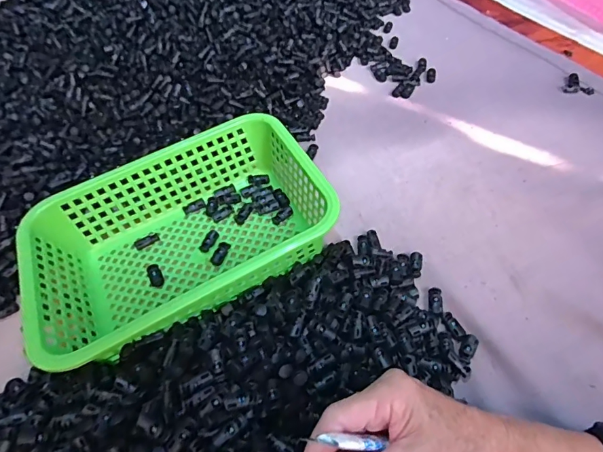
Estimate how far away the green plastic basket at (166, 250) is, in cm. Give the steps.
Opposite edges: (23, 346), (335, 191)
Real span ≈ 37.7 cm
Span in pixels = √((335 − 23)² + (346 − 191)²) = 348 px
Focal length ≈ 440 px
Distance from the camera = focal length × real span ÷ span in pixels = 440 × 37.7 ÷ 348 = 47.7 cm
